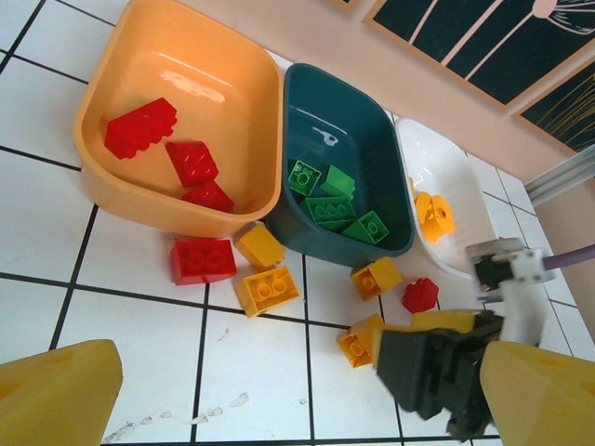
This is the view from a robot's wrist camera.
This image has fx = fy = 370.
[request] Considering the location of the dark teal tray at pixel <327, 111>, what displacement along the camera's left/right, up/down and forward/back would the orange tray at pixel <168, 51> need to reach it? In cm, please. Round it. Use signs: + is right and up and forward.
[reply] [18, -4, 9]
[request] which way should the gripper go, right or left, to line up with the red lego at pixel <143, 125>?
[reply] left
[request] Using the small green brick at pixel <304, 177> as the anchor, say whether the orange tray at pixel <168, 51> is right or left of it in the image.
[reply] left
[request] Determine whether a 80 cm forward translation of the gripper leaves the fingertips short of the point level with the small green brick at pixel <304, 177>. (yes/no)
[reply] No.
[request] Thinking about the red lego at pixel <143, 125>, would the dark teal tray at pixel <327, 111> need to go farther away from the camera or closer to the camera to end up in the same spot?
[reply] closer
